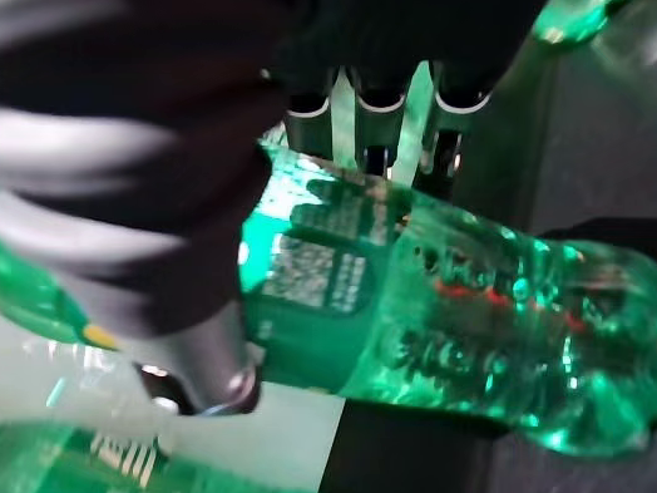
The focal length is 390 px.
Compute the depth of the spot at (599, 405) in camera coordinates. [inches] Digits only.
4.6

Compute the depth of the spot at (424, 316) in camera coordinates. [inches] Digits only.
4.1

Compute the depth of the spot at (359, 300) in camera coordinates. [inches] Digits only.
4.1

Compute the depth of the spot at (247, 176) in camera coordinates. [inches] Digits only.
2.4

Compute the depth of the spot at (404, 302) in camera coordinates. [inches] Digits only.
4.1

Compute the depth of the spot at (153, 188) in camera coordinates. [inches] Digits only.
2.0

